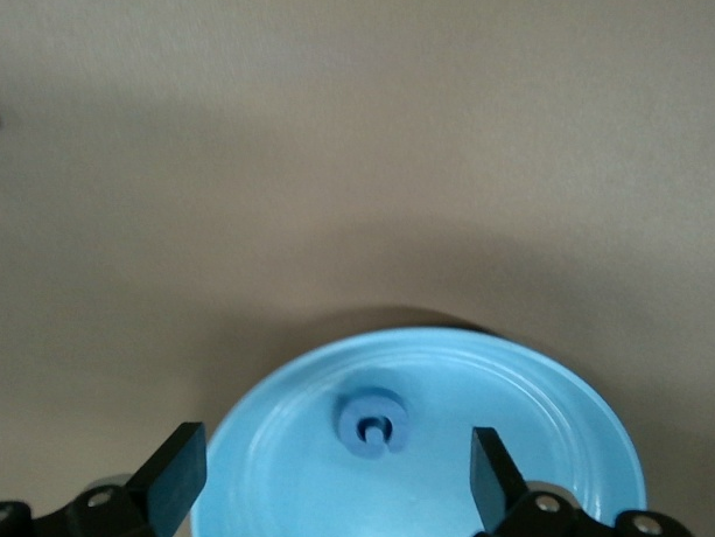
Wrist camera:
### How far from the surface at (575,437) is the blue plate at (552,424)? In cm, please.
~1.2 centimeters

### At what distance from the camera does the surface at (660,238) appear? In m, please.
~0.185 meters

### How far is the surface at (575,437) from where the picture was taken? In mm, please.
~198 millimeters

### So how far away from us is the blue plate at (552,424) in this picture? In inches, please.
~7.9 inches

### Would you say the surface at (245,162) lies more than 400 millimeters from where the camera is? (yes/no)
no

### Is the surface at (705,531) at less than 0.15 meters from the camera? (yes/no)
no

